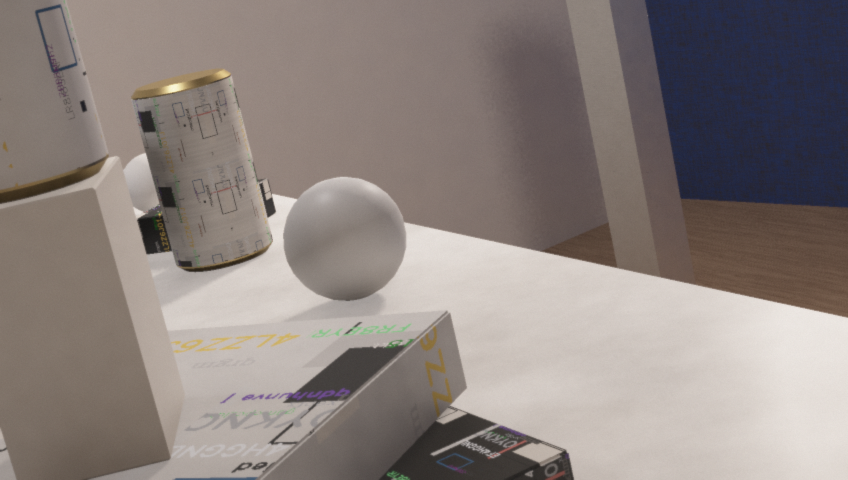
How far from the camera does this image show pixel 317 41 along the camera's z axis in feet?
12.57

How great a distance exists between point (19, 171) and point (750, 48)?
3.96 m

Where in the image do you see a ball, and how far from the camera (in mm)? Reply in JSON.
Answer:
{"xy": [344, 238], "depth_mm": 714}

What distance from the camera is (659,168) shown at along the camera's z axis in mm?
2821

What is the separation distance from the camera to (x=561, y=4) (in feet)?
14.29

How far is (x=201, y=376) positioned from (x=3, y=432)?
101mm

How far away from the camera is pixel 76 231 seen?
0.43 metres

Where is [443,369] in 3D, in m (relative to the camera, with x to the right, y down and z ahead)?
(0.007, 0.050, 0.530)

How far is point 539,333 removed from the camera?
0.63 metres

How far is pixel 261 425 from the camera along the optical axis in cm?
45.9

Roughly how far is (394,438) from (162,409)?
0.282 ft

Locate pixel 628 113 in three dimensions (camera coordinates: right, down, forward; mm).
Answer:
(411, -254, 2777)

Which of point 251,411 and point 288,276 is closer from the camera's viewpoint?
point 251,411

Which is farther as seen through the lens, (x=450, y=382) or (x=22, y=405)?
(x=450, y=382)

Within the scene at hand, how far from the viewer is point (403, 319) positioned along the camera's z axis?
0.54 m

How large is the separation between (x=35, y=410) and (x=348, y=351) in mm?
124

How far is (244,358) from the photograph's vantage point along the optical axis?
0.54 metres

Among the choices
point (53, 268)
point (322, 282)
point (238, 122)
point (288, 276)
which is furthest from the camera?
point (238, 122)
